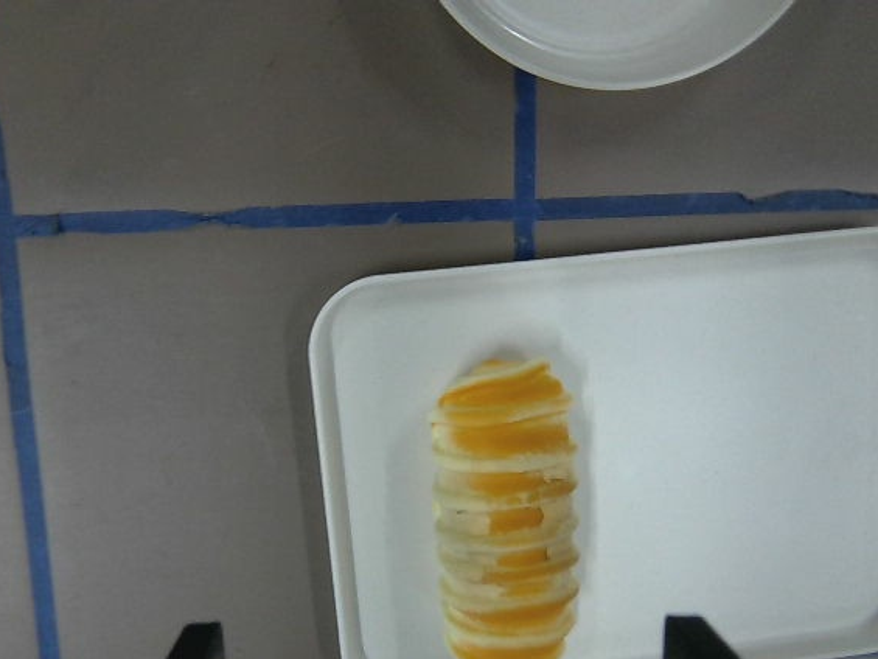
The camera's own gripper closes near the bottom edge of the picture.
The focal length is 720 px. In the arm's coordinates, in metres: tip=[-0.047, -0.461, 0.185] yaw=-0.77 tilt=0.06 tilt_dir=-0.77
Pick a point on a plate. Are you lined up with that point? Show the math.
Plate: pixel (718, 364)
Spot straight below the gripper: (385, 449)
Error right in the image: about 0.163 m
Error up in the image: about 0.037 m
Image right, in the arm's axes = (cos(yaw), sin(yaw)) = (cos(-0.77), sin(-0.77)) = (0.718, -0.696)
Image up, in the arm's axes = (-sin(yaw), cos(yaw)) = (0.696, 0.718)
Move = error right * image right + error up * image up = 0.163 * (0.718, -0.696) + 0.037 * (0.696, 0.718) = (0.143, -0.087) m
Target = tip + move = (-0.047, -0.461) + (0.143, -0.087) = (0.096, -0.548) m
Distance to move = sqrt(0.143^2 + (-0.087)^2) = 0.167 m
Lined up (within 0.02 m)? 0.167 >= 0.02, so no
